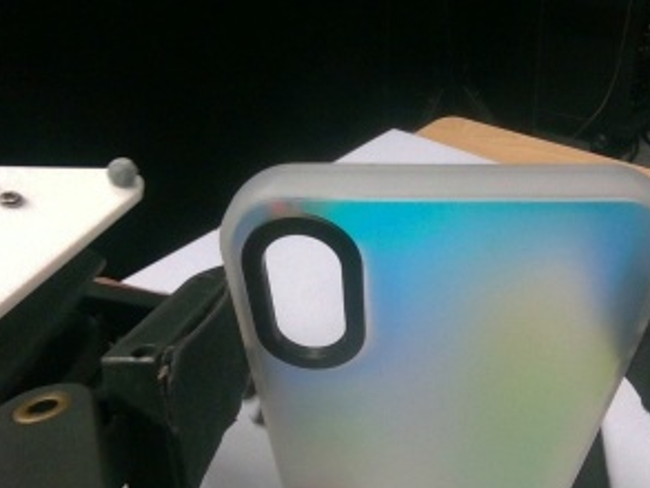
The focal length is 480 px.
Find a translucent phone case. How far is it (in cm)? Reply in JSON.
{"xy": [451, 356], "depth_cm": 8.0}
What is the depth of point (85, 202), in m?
0.110
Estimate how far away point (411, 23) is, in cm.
140.3
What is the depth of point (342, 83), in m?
1.346
